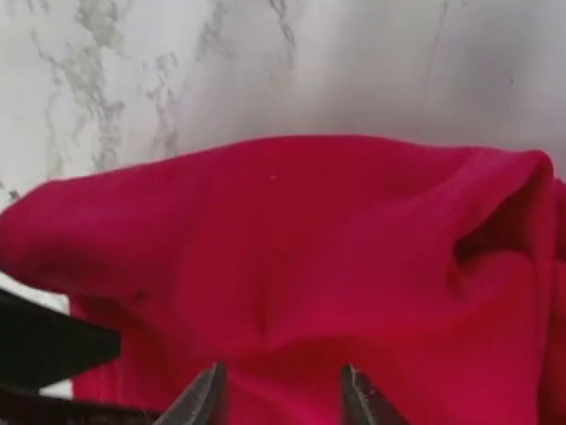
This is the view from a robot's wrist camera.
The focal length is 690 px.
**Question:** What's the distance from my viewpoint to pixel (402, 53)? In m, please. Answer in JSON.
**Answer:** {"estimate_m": 0.24}

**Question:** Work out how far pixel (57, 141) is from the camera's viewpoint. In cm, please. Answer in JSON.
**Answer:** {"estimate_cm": 35}

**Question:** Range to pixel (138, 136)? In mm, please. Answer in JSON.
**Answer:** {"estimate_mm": 313}

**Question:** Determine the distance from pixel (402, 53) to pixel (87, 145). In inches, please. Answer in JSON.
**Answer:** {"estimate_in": 7}

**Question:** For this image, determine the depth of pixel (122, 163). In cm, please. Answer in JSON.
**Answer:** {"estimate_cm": 32}

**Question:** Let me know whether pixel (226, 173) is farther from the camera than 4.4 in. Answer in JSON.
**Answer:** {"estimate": true}

